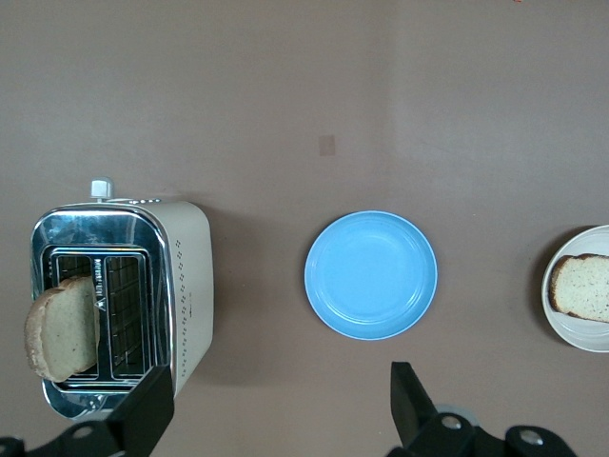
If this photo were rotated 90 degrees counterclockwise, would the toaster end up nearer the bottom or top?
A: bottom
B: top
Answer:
A
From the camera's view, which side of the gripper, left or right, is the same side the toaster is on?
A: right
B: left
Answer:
B
